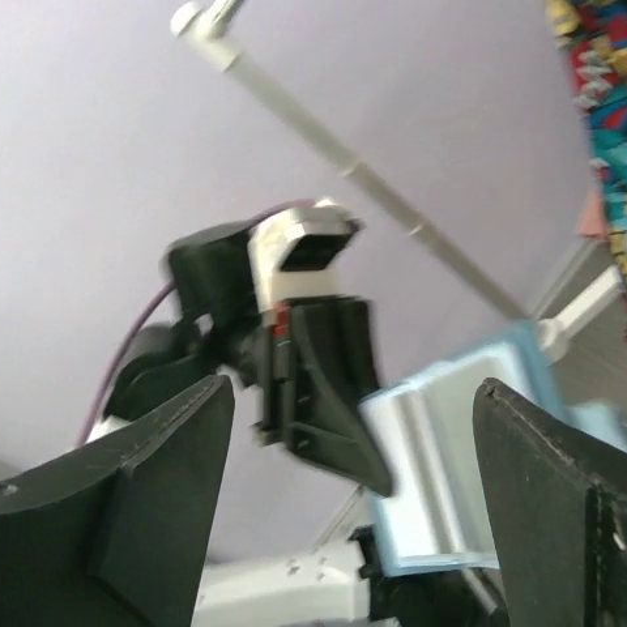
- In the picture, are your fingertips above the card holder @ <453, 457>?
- Yes.
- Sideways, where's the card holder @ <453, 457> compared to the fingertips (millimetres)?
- 50 millimetres right.
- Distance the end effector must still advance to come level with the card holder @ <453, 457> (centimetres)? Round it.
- 5 centimetres.
